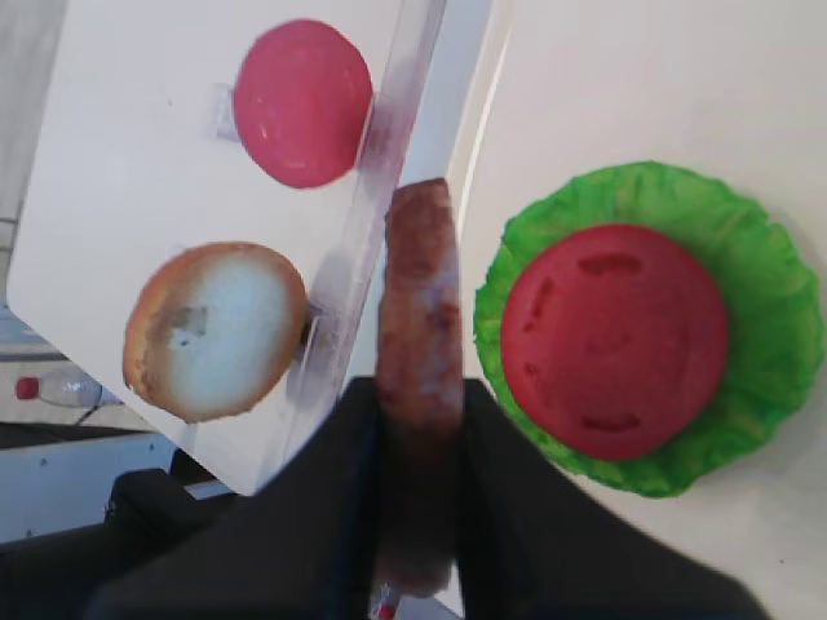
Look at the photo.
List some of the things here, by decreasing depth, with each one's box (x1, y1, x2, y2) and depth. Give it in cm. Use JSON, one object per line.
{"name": "clear plastic bottle", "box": [16, 366, 120, 408], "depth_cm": 101.6}
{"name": "bread slice", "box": [123, 243, 308, 422], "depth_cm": 31.0}
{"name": "pink round slice", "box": [234, 19, 372, 189], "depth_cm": 30.0}
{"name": "red tomato slice", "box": [501, 225, 729, 461], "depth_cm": 22.2}
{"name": "green lettuce leaf", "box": [474, 163, 824, 497], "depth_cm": 20.2}

